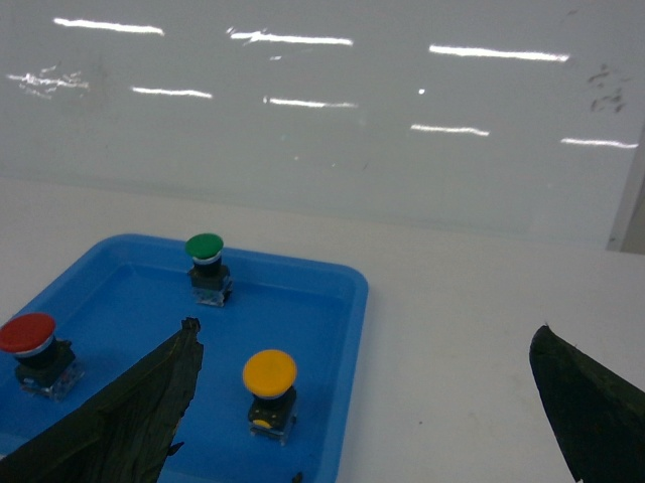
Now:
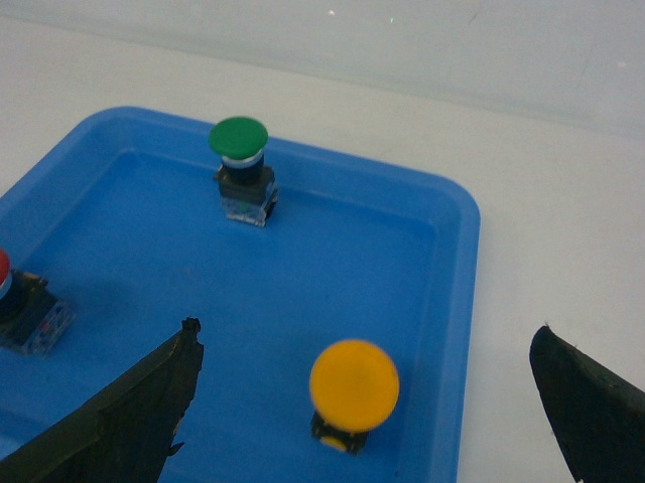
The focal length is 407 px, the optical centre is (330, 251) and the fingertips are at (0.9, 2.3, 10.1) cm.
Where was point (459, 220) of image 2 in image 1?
[354, 292]
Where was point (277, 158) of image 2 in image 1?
[233, 262]
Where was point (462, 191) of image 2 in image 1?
[357, 273]
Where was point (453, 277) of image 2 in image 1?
[347, 325]
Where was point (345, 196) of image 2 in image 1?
[280, 284]
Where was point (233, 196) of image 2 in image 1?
[201, 286]
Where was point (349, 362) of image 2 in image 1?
[266, 360]
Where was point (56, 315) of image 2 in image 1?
[72, 369]
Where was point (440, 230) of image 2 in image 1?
[345, 301]
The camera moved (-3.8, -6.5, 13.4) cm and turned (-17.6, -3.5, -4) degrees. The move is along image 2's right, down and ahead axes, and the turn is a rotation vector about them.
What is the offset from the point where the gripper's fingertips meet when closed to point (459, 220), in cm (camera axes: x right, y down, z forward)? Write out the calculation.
Match in image 1: (354, 292)
Lens distortion: small
Corrected for the turn = (354, 292) rotated by (17.6, 3.5, 4) degrees = (381, 168)
Parallax in x = 381 - 459 = -78 px
Pixels from centre = 381 - 330 = 51 px
Depth = (focal length × move right - pixels from centre × move ahead) / parallax = (407 × (-3.8) - 51 × 13.4) / (-78) = (-1546.6 - 683.4) / (-78) = -2230 / (-78) = 28.6 cm
Right of the camera = (x - centre x) × depth / focal length = (459 - 330) × 28.6 / 407 = 9.1 cm
Down from the camera = (y - centre y) × depth / focal length = (220 - 251) × 28.6 / 407 = -2.2 cm
From the fingertips = (right, down, depth) - fingertips = (9.1, -2.2, 28.6) - (0.9, 2.3, 10.1) = (8.2, -4.5, 18.5) cm
Between the fingers? no
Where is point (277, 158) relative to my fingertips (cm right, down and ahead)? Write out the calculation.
Match in image 1: (233, 262)
Lens distortion: small
Corrected for the turn = (233, 262) rotated by (17.6, 3.5, 4) degrees = (260, 128)
Parallax in y = 128 - 158 = -30 px
Pixels from centre = 128 - 251 = -123 px
Depth = (focal length × move down - pixels from centre × move ahead) / parallax = (407 × (-6.5) - (-123) × 13.4) / (-30) = (-2645.5 - (-1648.2)) / (-30) = -997.3 / (-30) = 33.2 cm
Right of the camera = (x - centre x) × depth / focal length = (277 - 330) × 33.2 / 407 = -4.3 cm
Down from the camera = (y - centre y) × depth / focal length = (158 - 251) × 33.2 / 407 = -7.6 cm
From the fingertips = (right, down, depth) - fingertips = (-4.3, -7.6, 33.2) - (0.9, 2.3, 10.1) = (-5.2, -9.9, 23.1) cm
Between the fingers? no
